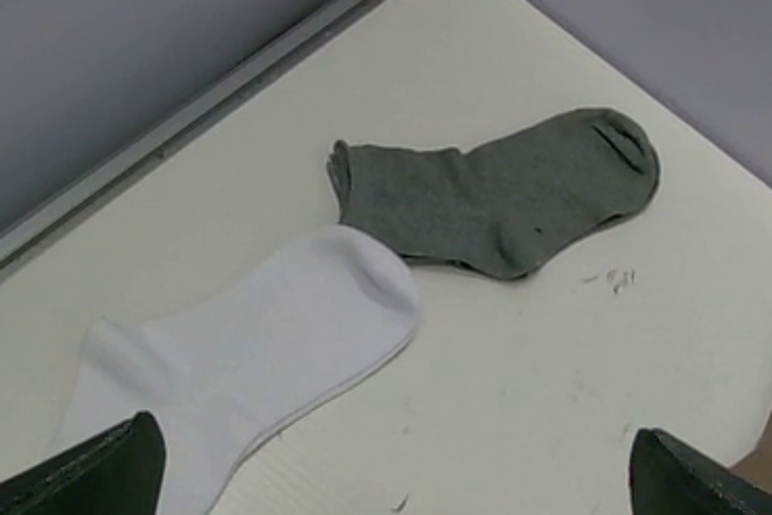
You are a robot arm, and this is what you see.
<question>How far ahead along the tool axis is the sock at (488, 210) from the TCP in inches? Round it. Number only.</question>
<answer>12</answer>
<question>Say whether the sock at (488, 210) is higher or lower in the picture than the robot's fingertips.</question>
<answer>higher</answer>
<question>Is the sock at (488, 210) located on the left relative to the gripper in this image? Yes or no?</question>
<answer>no</answer>
